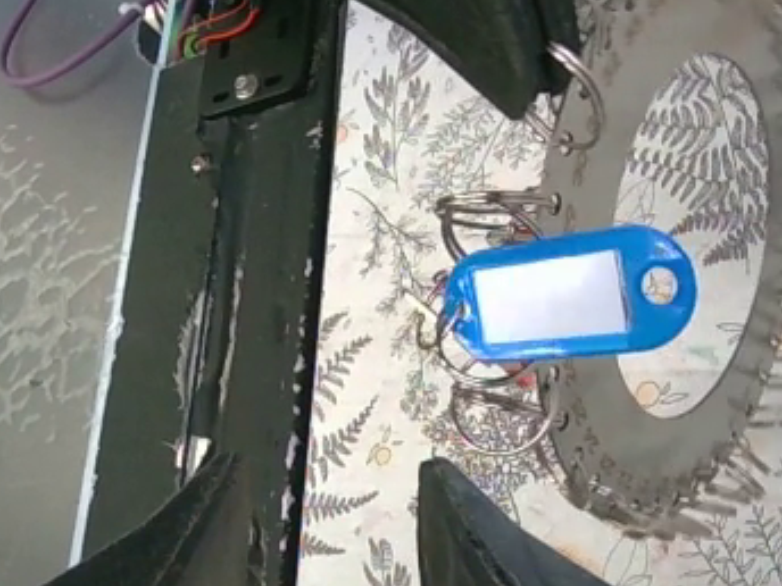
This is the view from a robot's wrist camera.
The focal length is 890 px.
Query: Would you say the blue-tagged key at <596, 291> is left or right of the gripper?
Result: Right, that's it.
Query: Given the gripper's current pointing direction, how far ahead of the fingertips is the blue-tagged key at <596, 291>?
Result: About 2.7 cm along the axis.
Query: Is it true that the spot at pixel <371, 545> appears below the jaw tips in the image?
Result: Yes.
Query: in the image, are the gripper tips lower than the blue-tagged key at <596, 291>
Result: Yes.
